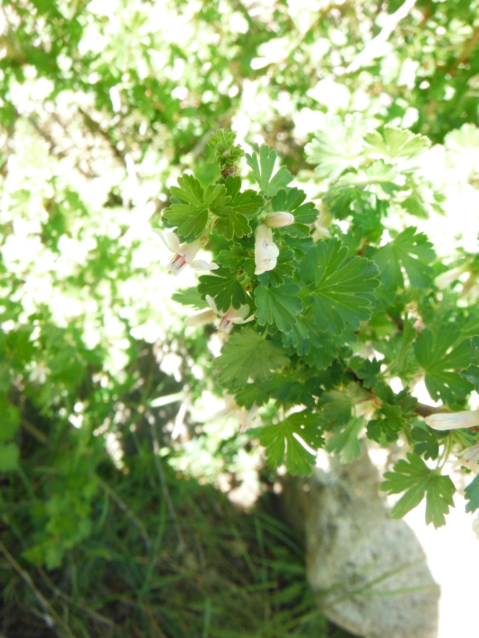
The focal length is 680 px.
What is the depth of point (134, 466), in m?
0.330
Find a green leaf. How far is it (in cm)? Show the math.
Location: (338, 286)
Edge pixels: (324, 241), (355, 329)
Apparent size = √((355 − 324)² + (329 − 241)²) = 93 px
Actual size ≈ 2.0 cm
Depth = focal length × actual size ÷ apparent size = 680 × 2.0 ÷ 93 = 14.6 cm
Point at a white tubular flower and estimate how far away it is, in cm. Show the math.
Location: (184, 253)
Edge pixels: (152, 230), (213, 270)
Apparent size = √((213 − 152)² + (270 − 230)²) = 73 px
Actual size ≈ 1.5 cm
Depth = focal length × actual size ÷ apparent size = 680 × 1.5 ÷ 73 = 14.0 cm
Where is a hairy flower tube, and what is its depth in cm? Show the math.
Location: (224, 316)
Edge pixels: (184, 320), (254, 315)
Apparent size = √((254 − 184)² + (320 − 315)²) = 70 px
Actual size ≈ 1.5 cm
Depth = focal length × actual size ÷ apparent size = 680 × 1.5 ÷ 70 = 14.6 cm
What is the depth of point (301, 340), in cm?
14.2
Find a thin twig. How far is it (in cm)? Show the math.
Location: (126, 511)
Edge pixels: (98, 476), (151, 548)
Apparent size = √((151 − 98)² + (548 − 476)²) = 89 px
Actual size ≈ 3.9 cm
Depth = focal length × actual size ÷ apparent size = 680 × 3.9 ÷ 89 = 29.8 cm
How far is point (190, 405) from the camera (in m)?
0.330
